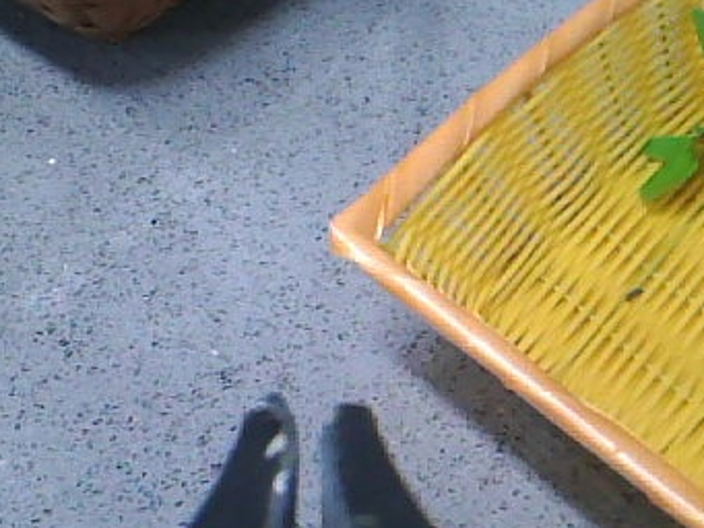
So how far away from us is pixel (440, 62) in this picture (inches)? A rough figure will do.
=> Pixel (440, 62) sits about 19 in away.
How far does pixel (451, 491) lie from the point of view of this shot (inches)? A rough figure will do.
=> It's 13 in away.
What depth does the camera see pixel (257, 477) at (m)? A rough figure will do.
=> Somewhere near 0.10 m.
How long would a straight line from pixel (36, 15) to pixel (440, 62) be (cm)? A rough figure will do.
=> About 21 cm, straight-line.
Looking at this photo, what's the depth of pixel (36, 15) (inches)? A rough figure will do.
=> It's about 20 in away.
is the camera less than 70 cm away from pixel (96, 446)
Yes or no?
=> Yes.
